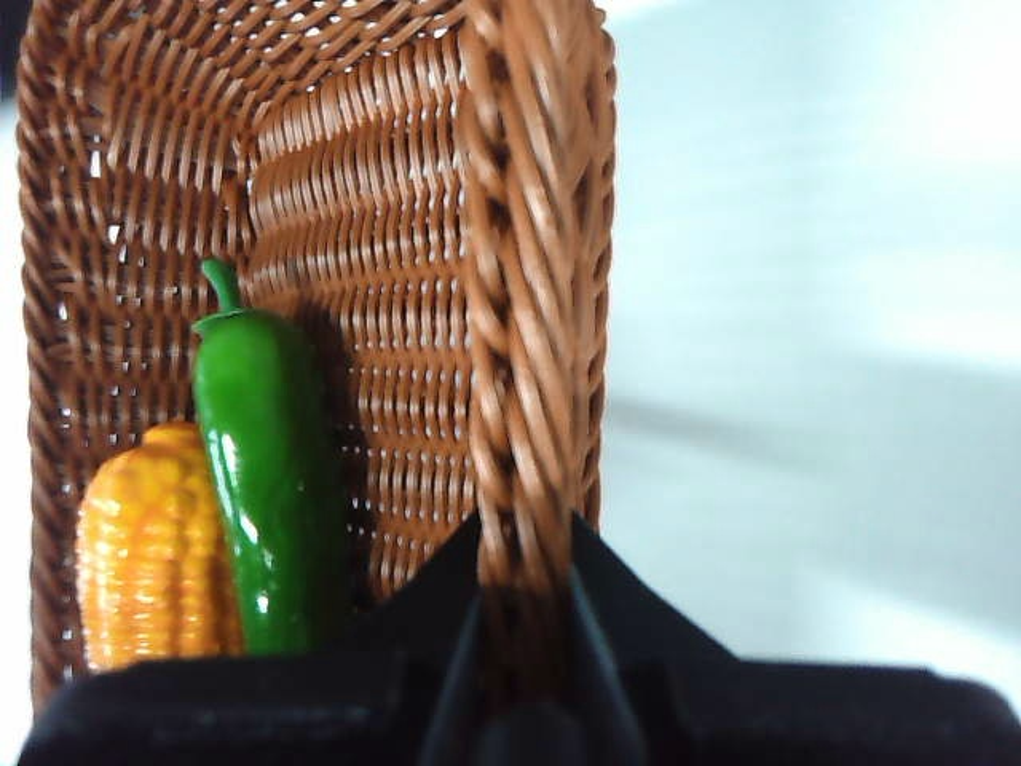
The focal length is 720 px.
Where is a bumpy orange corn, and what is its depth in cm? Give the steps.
Position in the image: (157, 599)
Endpoints: (77, 556), (222, 535)
Span in the image = √((222 − 77)² + (556 − 535)²) = 147 px
True span ≈ 3.6 cm
Distance = focal length × true span / span in the image = 720 × 3.6 / 147 = 17.6 cm
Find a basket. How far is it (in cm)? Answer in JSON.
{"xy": [394, 163], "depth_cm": 19.0}
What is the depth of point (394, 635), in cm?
8.4
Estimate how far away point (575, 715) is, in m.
0.097
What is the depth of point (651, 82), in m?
0.295
